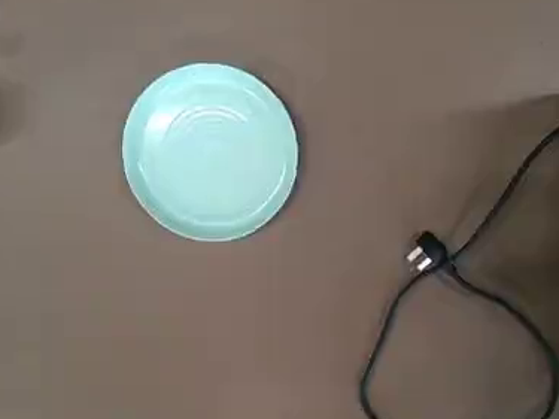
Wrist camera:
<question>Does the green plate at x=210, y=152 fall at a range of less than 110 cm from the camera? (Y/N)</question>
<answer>Y</answer>
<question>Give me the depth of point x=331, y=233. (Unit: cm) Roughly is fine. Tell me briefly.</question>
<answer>64 cm, roughly.</answer>
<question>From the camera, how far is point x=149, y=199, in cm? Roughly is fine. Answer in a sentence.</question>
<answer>The depth is 64 cm.</answer>
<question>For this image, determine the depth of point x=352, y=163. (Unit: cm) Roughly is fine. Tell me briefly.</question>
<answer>63 cm, roughly.</answer>
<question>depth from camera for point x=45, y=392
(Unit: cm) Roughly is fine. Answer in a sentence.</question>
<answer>The depth is 70 cm.</answer>
